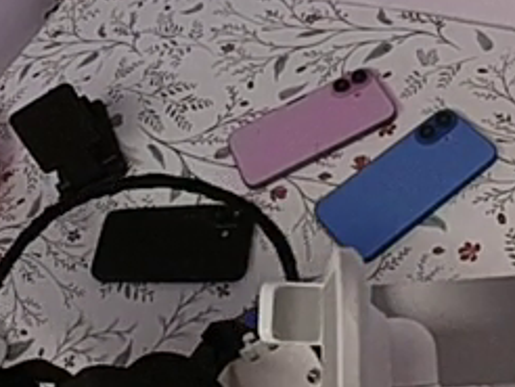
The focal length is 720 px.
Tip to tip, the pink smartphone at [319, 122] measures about 15 cm.
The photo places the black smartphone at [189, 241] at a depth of 58 cm.
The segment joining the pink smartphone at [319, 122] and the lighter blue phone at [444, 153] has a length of 12 cm.
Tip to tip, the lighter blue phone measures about 14 cm.
